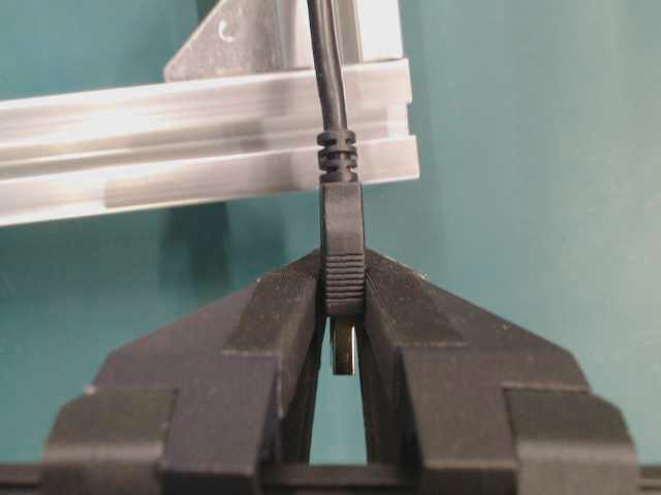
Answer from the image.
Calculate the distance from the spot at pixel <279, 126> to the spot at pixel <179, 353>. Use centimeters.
roughly 9.1 cm
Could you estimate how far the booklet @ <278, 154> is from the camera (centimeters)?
not found
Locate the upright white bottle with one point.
no upright white bottle visible
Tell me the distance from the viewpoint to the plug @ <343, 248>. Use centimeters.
roughly 13.4 cm
